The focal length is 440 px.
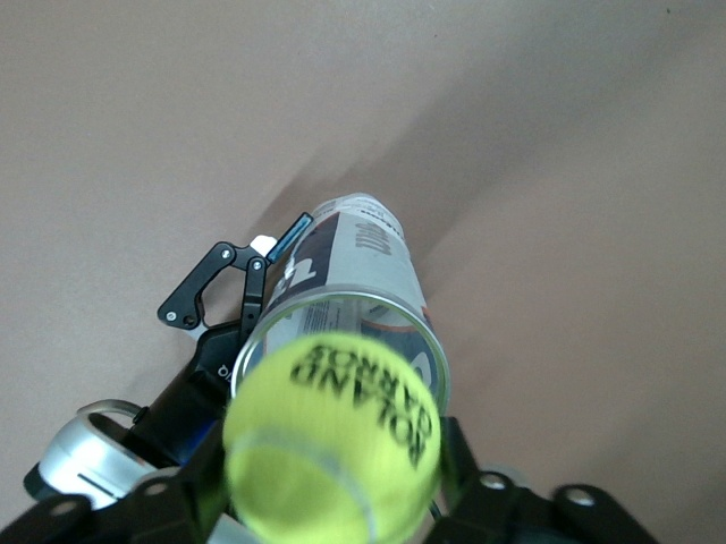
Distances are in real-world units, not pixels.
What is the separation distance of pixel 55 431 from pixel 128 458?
26.3cm

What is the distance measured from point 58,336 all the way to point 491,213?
0.368m

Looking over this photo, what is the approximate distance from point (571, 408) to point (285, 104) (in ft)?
1.211

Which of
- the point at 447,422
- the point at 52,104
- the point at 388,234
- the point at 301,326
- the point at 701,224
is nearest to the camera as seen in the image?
the point at 447,422

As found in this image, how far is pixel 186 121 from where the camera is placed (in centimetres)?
31.5

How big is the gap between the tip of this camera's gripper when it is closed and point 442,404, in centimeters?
4.2

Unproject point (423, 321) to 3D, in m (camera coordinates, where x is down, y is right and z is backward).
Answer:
(0.017, 0.021, -0.159)

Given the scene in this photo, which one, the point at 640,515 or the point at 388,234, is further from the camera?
the point at 640,515

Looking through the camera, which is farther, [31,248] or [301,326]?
[31,248]

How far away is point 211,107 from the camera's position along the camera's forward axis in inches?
12.33

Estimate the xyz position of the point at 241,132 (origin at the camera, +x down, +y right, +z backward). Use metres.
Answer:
(-0.104, -0.091, -0.320)

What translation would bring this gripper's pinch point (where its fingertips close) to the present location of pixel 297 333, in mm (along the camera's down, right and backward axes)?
(-34, -18, -25)

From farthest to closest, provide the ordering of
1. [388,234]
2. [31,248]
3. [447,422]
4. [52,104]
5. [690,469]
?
1. [690,469]
2. [31,248]
3. [52,104]
4. [388,234]
5. [447,422]

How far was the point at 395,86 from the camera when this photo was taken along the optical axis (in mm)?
315

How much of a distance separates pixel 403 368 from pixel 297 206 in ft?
0.752

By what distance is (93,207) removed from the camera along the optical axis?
1.079ft

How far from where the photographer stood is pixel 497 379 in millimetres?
399

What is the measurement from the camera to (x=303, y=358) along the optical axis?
13.0 centimetres

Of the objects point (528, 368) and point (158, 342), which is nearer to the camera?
point (158, 342)

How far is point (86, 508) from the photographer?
10.2cm

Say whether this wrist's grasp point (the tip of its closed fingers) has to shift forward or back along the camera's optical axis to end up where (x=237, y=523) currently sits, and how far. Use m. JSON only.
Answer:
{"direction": "forward", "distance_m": 0.046}

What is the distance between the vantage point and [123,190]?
1.070ft

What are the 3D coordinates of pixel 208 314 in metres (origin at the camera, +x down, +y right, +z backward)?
(0.033, -0.129, -0.357)

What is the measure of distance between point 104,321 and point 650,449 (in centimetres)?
52.1

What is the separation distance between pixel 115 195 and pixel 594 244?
1.251 ft

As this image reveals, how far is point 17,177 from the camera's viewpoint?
0.319m

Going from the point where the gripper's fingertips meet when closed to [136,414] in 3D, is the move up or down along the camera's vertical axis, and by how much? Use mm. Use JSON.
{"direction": "down", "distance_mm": 26}
